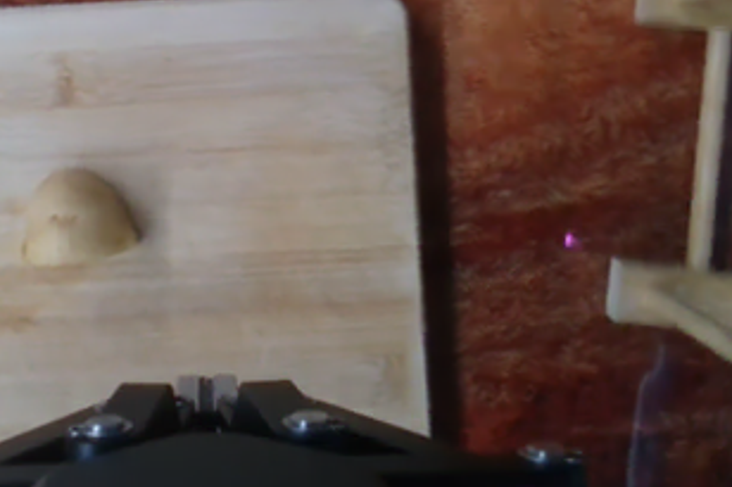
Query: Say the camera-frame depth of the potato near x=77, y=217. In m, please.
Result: 0.383 meters
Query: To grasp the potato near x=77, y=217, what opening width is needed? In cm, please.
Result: 3.9 centimeters
